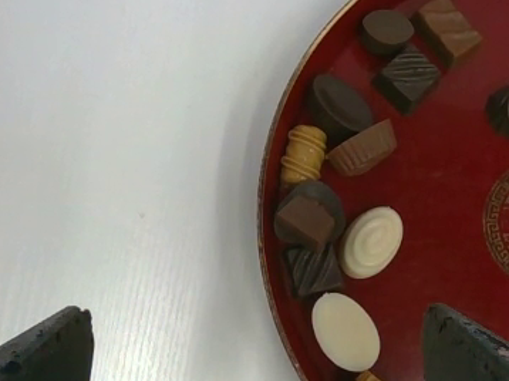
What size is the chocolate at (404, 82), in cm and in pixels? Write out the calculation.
True span ≈ 2.8 cm
Edge pixels: (388, 99), (427, 60)
Span in the image = √((427 - 388)² + (99 - 60)²) = 55 px
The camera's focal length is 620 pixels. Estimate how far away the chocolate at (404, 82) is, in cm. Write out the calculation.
Depth = focal length × true span / span in the image = 620 × 2.8 / 55 = 31.6 cm
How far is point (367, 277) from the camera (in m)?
0.31
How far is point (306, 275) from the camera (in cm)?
29.7
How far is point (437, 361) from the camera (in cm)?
13.3
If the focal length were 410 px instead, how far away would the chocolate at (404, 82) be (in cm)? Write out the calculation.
Depth = focal length × true span / span in the image = 410 × 2.8 / 55 = 20.9 cm
